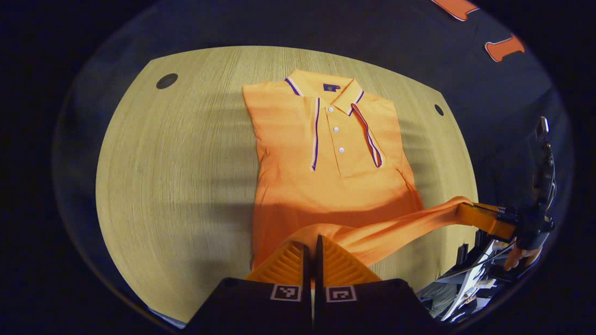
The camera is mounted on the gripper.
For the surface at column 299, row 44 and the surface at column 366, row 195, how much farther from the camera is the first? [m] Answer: 0.078
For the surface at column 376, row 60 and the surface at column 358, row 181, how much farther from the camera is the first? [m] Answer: 0.119
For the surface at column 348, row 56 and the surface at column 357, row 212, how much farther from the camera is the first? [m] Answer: 0.133
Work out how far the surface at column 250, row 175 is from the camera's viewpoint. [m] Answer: 0.258
